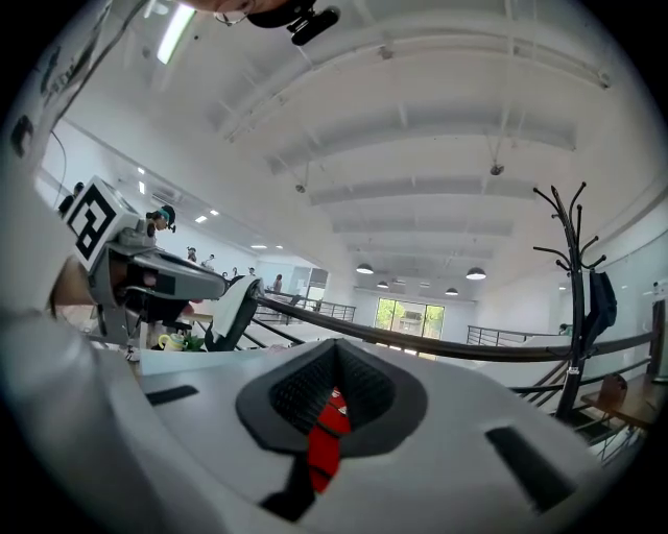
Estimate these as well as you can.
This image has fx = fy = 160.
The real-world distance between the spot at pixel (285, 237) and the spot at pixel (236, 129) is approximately two hundred eighty-two centimetres.
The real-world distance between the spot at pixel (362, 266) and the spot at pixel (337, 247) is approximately one hundred eighty-eight centimetres.
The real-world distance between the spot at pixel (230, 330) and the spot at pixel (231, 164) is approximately three hundred twenty-one centimetres.
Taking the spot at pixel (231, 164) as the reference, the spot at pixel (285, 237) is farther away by one hundred seventy-seven centimetres.
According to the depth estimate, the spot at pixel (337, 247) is six hundred twenty-eight centimetres from the camera.
